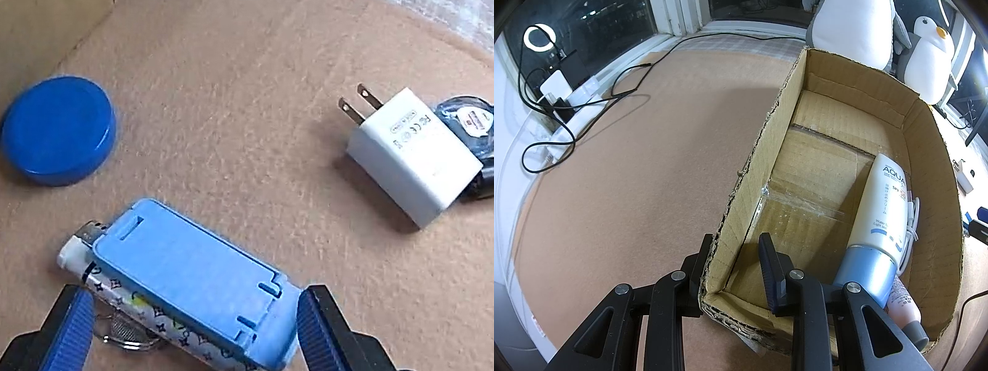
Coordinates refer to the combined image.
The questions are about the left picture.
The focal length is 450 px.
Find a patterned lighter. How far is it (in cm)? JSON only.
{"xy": [83, 255], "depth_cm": 15.6}
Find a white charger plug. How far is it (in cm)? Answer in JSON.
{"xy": [409, 154], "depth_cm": 15.6}
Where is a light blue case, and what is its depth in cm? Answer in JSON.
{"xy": [191, 277], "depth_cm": 15.0}
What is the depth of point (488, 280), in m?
0.15
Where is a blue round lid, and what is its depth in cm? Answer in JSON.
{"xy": [57, 130], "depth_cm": 18.1}
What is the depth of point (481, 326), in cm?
14.6
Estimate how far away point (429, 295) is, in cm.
15.4
